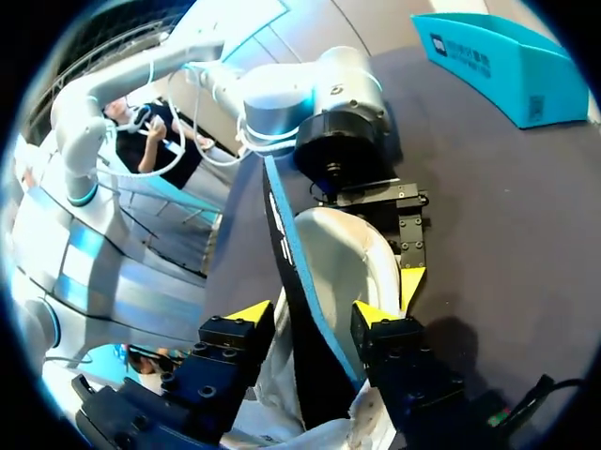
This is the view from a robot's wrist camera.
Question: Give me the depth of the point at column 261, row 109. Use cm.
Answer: 22.9 cm or so.

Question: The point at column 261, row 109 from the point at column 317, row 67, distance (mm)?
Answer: ~106 mm

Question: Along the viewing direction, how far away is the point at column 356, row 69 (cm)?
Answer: I'd estimate 19.4 cm.

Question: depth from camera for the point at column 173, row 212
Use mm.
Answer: That's 1769 mm.

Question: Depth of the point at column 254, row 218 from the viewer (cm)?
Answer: About 37.4 cm.

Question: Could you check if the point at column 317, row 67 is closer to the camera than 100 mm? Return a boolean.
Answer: false

